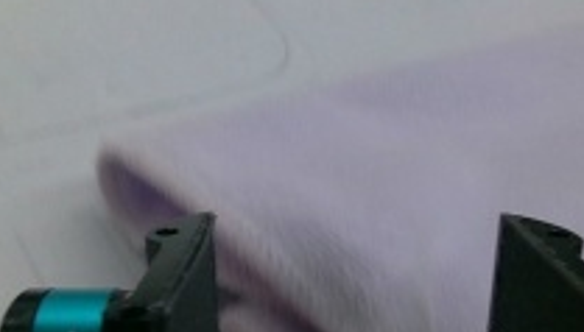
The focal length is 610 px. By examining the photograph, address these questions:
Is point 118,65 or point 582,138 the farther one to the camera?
point 582,138

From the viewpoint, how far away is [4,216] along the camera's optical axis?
0.15 meters

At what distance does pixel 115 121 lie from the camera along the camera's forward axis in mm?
181

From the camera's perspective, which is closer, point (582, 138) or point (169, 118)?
point (169, 118)

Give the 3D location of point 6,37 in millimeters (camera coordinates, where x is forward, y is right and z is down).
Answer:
(192, -88, -39)

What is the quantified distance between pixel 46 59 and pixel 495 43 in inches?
7.80

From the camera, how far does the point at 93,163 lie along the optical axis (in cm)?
16.7

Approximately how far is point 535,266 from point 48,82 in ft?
0.49

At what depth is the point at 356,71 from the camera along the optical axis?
238mm

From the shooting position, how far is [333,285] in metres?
0.12

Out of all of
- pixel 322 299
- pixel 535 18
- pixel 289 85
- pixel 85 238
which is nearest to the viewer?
pixel 322 299

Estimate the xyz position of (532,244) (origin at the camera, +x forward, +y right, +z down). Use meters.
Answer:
(0.092, 0.037, 0.012)

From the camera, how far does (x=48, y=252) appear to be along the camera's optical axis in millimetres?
144

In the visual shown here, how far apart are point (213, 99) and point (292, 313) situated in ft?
0.33

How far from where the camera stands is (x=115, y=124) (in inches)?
7.09

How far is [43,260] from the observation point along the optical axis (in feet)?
0.47

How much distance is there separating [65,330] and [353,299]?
5.8 centimetres

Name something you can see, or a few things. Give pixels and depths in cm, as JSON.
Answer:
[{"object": "towel", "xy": [333, 316], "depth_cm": 11.0}]
